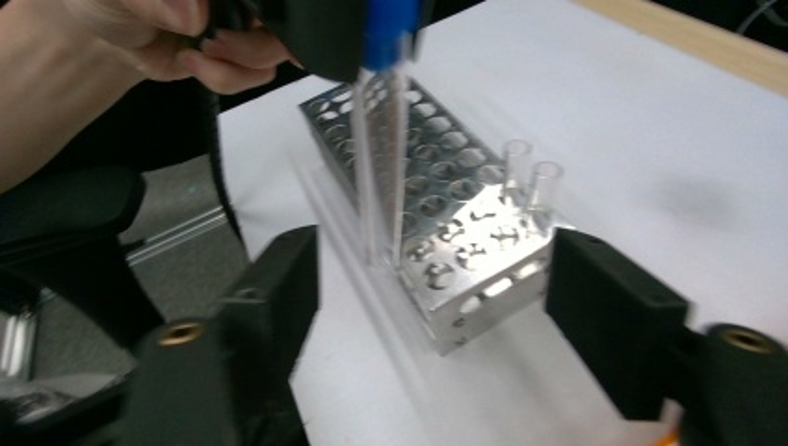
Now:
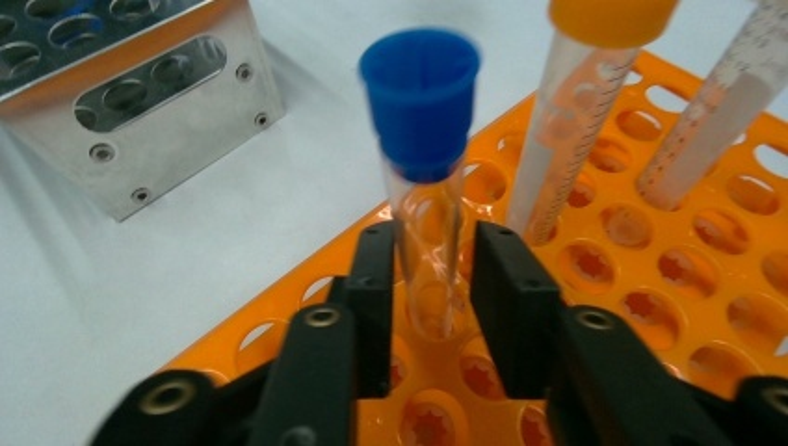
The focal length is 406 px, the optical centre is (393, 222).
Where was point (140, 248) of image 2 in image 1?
[458, 382]
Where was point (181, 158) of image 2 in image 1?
[491, 320]
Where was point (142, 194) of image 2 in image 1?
[461, 341]
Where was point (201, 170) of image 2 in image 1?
[496, 325]
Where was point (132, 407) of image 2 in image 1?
on the gripper
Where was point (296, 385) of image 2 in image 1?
on the gripper
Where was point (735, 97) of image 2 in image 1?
out of view
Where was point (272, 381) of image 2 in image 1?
on the gripper
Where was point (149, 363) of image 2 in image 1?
out of view
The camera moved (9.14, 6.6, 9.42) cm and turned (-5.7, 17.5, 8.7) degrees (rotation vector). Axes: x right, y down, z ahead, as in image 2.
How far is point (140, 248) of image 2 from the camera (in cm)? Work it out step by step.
Same point in image 1: (458, 382)
Lens distortion: small
Corrected for the turn = (458, 382) rotated by (5.7, -17.5, -8.7) degrees = (353, 334)
Disparity in x = 353 − 140 = 213 px
Pixels from centre = 353 − 393 = -40 px
Depth = (focal length × move right − pixels from centre × move ahead) / disparity = (406 × 9.14 − (-40) × 9.42) / 213 = (3710.84 − (-376.8)) / 213 = 4087.64 / 213 = 19.2 cm
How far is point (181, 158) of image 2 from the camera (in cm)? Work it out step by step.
Same point in image 1: (491, 320)
Lens distortion: small
Corrected for the turn = (491, 320) rotated by (5.7, -17.5, -8.7) degrees = (375, 270)
Disparity in x = 375 − 181 = 194 px
Pixels from centre = 375 − 393 = -18 px
Depth = (focal length × move right − pixels from centre × move ahead) / disparity = (406 × 9.14 − (-18) × 9.42) / 194 = (3710.84 − (-169.56)) / 194 = 3880.4 / 194 = 20.0 cm
